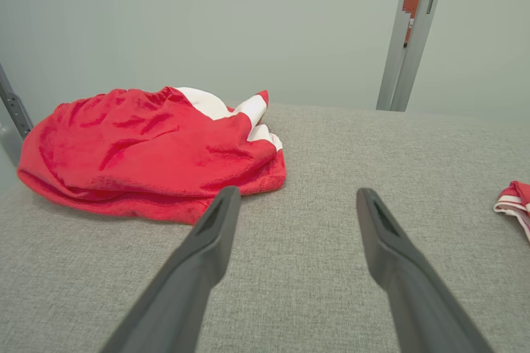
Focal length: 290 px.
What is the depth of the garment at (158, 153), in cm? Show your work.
True span ~ 23.2 cm
Endpoints: (23, 147), (283, 160)
Apparent span = sqrt((283 - 23)**2 + (160 - 147)**2) = 260 px
Depth = focal length * true span / apparent span = 290 * 23.2 / 260 = 25.9 cm
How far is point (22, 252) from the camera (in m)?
0.210
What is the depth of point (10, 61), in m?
0.711
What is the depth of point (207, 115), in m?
0.360
